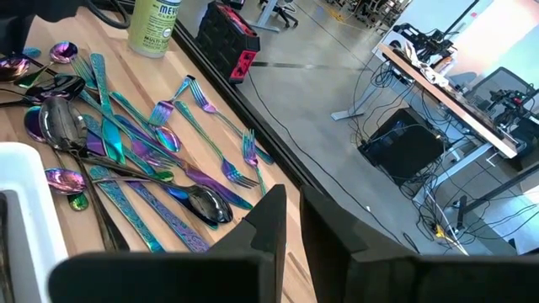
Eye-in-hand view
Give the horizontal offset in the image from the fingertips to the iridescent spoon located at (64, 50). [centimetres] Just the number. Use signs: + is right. -30.5
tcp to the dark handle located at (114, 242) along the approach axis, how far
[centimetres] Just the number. 12.3
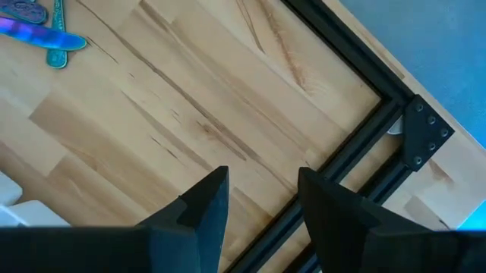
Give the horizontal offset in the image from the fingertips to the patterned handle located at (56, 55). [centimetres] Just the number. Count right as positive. -20.4
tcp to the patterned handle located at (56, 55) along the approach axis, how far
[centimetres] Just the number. 17.1
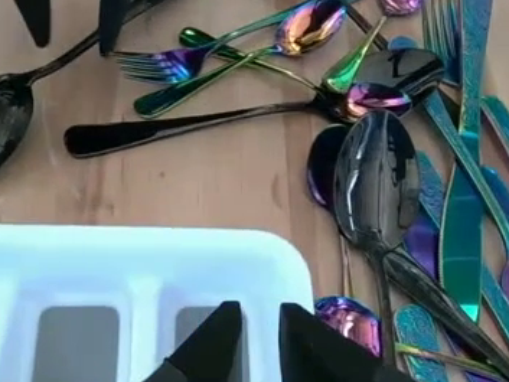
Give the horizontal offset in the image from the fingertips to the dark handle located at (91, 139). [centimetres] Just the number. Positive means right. -7.6
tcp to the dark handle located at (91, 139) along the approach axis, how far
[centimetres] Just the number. 14.8
